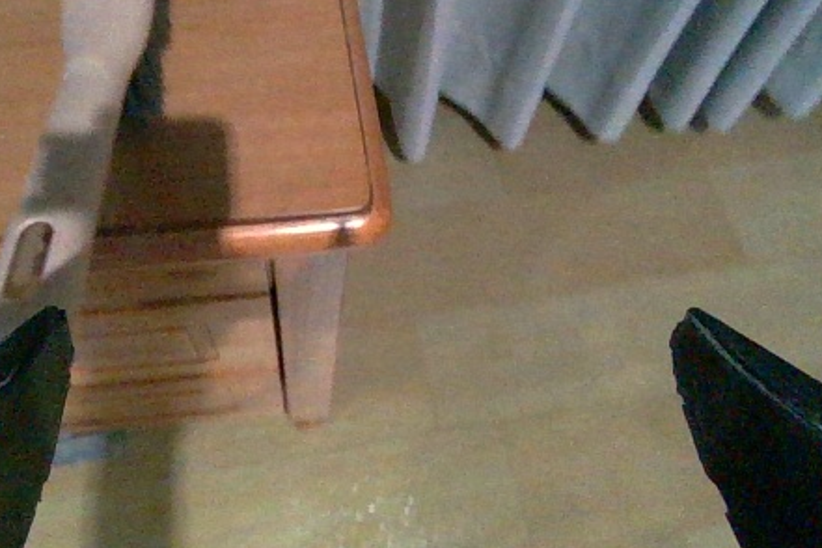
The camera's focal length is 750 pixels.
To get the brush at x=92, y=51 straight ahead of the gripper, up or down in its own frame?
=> Down
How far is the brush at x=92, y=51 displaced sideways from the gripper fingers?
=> Left: 9.0 cm
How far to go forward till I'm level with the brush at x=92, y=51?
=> 19.3 cm
